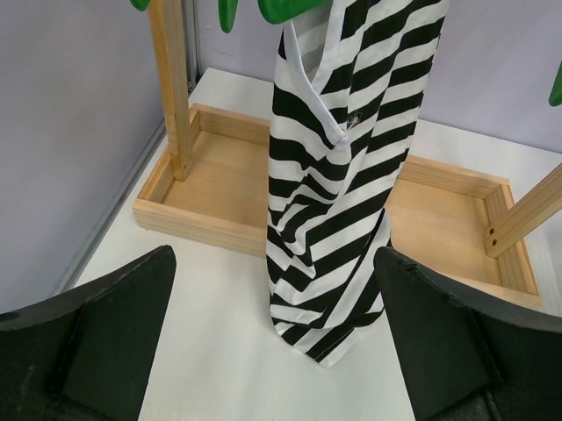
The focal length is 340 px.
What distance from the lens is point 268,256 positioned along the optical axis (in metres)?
0.398

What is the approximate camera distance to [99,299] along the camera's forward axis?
8.8cm

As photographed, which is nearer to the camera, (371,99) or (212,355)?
(371,99)

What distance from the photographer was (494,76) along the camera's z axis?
0.640 metres

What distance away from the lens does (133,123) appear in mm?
569

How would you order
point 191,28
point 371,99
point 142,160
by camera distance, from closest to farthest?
point 371,99 < point 142,160 < point 191,28

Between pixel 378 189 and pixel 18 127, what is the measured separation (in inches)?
16.16

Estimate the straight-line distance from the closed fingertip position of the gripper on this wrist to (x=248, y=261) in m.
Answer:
0.344

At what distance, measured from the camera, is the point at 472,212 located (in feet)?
1.952

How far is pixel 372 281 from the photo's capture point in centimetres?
42.4

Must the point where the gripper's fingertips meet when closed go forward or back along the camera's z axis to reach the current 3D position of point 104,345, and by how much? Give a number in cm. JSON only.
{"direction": "back", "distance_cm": 5.8}

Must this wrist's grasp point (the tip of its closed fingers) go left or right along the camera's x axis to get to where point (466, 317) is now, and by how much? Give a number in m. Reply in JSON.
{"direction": "right", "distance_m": 0.046}

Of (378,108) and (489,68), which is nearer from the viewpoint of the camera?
(378,108)

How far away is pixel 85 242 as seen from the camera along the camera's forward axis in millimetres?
505

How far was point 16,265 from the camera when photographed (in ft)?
1.276

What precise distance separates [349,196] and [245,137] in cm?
25.9

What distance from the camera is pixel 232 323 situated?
0.435m

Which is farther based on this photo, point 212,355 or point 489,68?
point 489,68

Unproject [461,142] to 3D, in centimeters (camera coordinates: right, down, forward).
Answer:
(37.7, -15.0, 71.4)

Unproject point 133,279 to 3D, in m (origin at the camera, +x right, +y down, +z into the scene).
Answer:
(-0.047, 0.021, 0.108)

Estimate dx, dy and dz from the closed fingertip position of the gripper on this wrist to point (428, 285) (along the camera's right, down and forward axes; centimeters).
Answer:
(4.6, 0.2, -4.8)

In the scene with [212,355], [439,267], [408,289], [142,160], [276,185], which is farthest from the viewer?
[142,160]

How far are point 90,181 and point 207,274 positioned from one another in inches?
8.62

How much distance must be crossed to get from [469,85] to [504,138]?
0.543 feet

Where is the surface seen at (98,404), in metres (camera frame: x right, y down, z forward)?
(-0.048, 0.050, 0.088)

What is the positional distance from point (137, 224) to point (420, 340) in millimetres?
466

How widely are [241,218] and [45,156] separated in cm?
25.9
